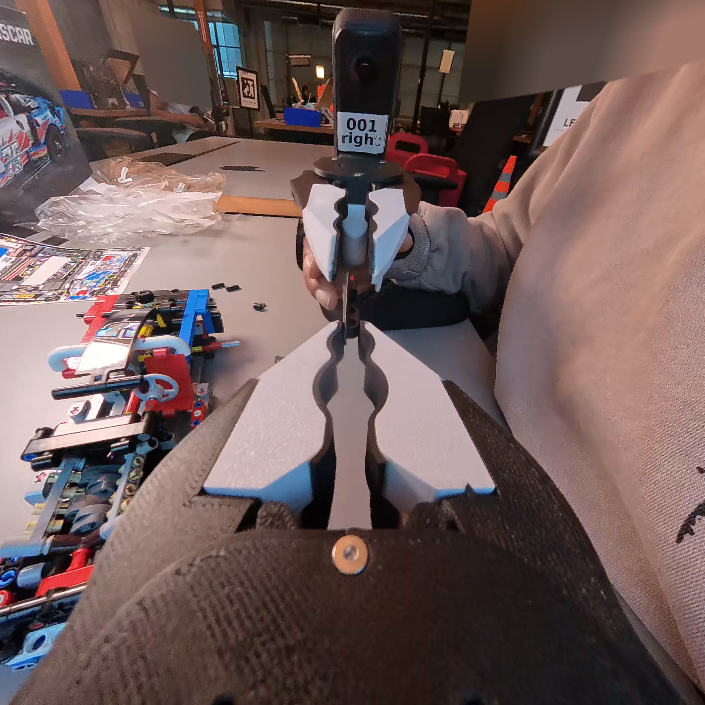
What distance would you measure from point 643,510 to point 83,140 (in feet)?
3.943

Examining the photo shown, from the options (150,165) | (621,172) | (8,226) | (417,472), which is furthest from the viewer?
(150,165)

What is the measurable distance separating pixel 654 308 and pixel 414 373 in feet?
0.488

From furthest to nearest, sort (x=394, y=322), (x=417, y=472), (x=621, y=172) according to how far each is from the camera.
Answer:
(x=394, y=322)
(x=621, y=172)
(x=417, y=472)

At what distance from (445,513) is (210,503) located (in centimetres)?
4.9

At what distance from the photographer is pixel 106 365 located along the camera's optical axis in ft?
0.550

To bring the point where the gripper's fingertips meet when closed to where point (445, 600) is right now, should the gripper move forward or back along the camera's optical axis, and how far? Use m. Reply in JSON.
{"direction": "back", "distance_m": 0.108}

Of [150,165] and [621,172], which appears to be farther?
[150,165]

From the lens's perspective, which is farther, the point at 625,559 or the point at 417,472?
the point at 625,559

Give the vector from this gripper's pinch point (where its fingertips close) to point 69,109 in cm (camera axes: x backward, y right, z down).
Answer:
(-197.1, -203.1, -172.7)

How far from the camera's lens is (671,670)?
13.6 centimetres

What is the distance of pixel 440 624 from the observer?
0.043 meters

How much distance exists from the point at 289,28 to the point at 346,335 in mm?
7075

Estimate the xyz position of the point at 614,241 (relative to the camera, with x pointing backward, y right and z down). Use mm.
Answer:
(-183, 162, -69)

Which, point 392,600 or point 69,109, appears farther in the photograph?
point 69,109

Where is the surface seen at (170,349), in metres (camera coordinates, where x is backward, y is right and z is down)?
(-0.210, -0.129, -0.002)

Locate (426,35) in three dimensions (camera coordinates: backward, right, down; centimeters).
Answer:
(-412.7, 103.7, -442.9)

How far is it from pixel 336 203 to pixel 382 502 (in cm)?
19.4

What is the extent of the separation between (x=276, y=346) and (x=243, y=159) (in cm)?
96.4

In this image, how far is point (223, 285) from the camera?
1.251 ft

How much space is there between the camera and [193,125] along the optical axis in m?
2.261

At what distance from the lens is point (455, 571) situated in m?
0.048

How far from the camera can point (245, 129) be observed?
2962 mm

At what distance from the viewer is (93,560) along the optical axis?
5.44 inches

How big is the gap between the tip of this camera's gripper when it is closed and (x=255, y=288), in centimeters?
27.3

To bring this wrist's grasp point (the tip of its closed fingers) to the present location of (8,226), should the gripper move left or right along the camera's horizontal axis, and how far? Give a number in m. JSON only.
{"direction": "left", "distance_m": 0.502}

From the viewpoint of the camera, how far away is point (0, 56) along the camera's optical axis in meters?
0.402
